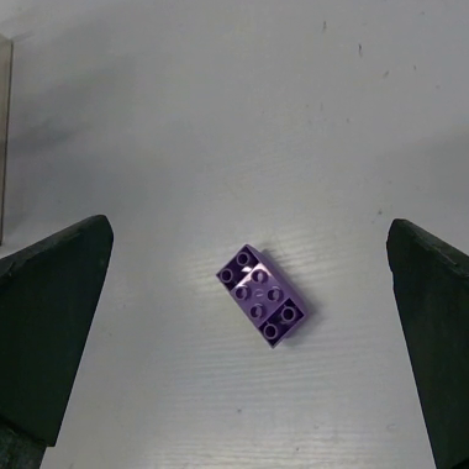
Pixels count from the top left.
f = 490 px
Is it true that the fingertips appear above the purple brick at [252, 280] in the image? yes
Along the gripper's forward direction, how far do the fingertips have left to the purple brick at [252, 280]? 7.2 cm
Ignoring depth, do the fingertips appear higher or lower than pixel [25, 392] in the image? higher
